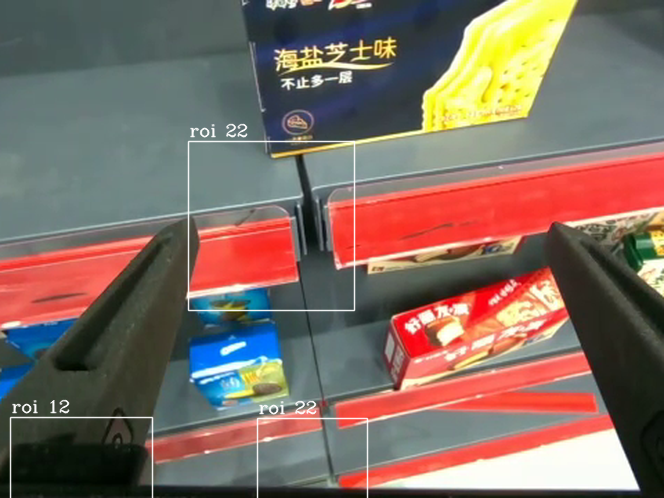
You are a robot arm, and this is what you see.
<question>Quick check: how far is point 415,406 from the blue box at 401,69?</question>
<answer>48.6 centimetres.</answer>
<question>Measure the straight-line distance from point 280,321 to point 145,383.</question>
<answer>56.1 centimetres.</answer>
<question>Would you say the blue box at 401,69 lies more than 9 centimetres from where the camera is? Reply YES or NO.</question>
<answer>YES.</answer>
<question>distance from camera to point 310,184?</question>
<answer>24.9 centimetres.</answer>
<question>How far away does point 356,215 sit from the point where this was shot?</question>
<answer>25.2 centimetres.</answer>
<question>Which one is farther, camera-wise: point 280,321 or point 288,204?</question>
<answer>Point 280,321.</answer>
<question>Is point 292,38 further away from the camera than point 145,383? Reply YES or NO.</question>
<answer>YES.</answer>
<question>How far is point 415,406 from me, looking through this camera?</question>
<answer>60.2 centimetres.</answer>
